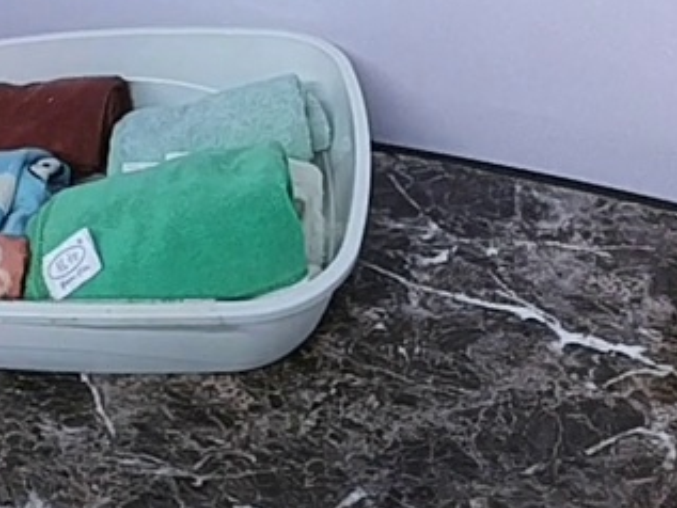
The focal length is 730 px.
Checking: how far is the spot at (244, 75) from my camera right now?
About 20.6 inches
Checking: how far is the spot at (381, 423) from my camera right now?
About 15.0 inches
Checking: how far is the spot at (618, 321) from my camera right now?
About 17.3 inches
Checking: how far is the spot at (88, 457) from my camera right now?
About 14.0 inches
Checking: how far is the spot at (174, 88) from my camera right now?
About 20.8 inches
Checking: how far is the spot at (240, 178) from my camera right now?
About 14.5 inches
